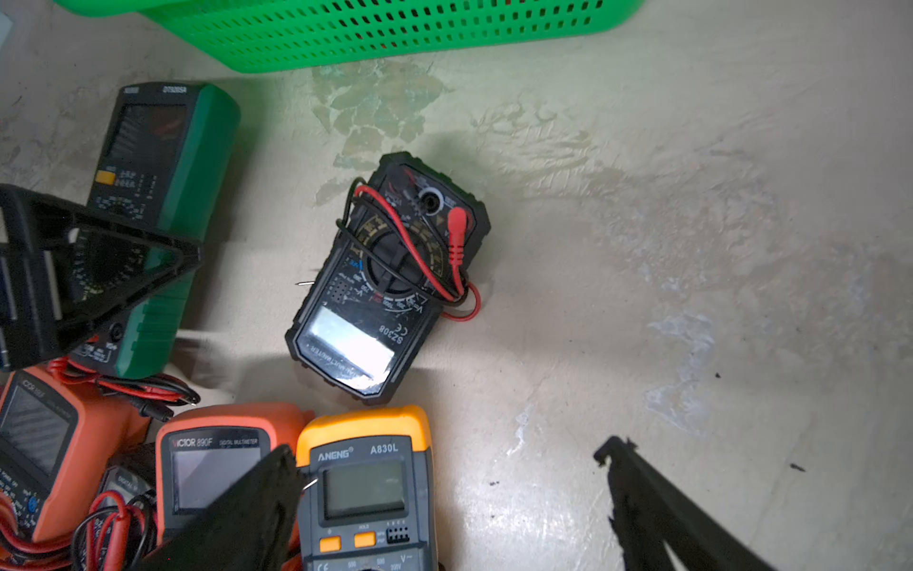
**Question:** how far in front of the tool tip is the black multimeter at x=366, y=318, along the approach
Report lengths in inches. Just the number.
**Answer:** 3.2

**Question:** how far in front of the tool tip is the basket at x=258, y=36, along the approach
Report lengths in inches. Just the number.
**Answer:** 7.3

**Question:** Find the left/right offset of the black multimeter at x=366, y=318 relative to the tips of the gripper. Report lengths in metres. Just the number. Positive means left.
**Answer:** 0.046

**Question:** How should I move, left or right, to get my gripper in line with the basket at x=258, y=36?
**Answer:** left

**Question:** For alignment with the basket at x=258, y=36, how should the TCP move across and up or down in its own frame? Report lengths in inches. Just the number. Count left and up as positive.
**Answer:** (5.0, 5.0)

